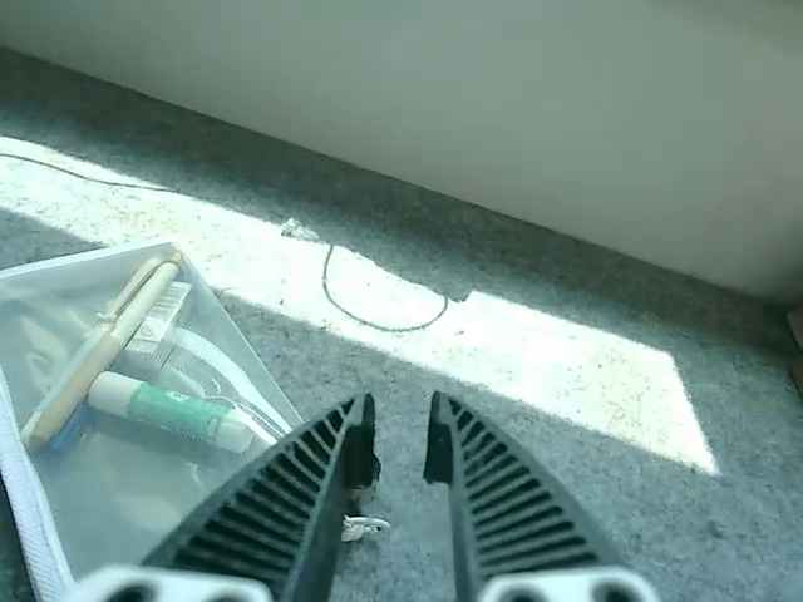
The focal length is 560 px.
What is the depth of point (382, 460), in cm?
31.3
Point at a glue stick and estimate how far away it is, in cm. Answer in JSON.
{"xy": [116, 394], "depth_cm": 30.4}
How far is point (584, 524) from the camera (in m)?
0.086
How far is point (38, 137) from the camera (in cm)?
44.8
